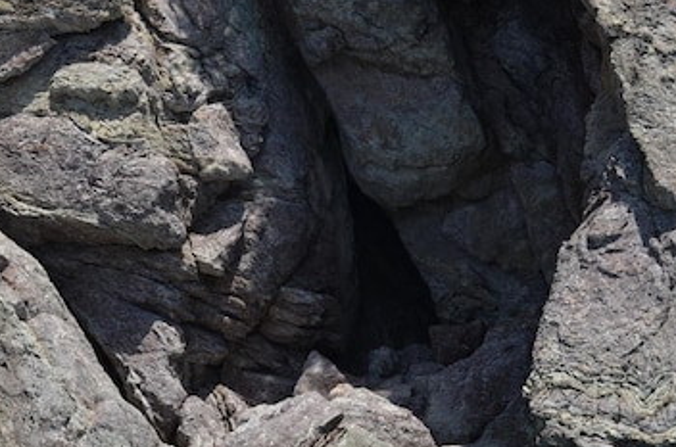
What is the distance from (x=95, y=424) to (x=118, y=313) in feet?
13.4

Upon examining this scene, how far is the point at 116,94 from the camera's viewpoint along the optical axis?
35.6 meters

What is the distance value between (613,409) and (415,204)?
10673mm

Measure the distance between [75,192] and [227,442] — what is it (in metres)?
6.49

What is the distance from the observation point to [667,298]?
29.5 meters

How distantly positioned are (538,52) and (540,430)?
37.7 feet

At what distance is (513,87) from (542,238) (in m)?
3.55

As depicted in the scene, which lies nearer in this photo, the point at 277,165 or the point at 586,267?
the point at 586,267

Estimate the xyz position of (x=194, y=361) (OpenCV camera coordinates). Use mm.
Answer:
(-3115, 3012, 36441)

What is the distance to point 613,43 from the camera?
30927mm

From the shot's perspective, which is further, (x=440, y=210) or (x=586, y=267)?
(x=440, y=210)

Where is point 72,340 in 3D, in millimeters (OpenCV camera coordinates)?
(-5332, 2347, 33431)

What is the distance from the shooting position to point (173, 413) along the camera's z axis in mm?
35080

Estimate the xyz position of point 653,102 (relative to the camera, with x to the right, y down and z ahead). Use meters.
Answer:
(5.62, -2.15, 30.33)

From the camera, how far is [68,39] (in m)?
36.0

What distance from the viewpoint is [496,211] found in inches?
1494

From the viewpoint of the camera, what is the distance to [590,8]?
3130 cm

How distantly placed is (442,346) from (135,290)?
22.3 ft

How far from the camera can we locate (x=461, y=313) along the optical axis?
3797 centimetres

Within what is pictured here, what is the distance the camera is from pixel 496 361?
34997mm

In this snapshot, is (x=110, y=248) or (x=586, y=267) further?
(x=110, y=248)
